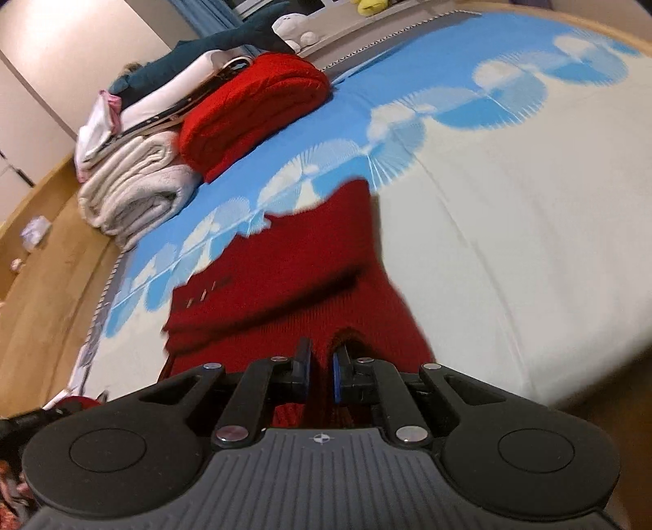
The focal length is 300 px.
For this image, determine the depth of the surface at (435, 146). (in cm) 46.0
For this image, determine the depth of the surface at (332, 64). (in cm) 115.7
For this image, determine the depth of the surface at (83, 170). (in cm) 97.2
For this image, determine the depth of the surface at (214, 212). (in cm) 83.8
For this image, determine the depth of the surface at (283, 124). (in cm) 94.8
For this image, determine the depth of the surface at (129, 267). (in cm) 108.2
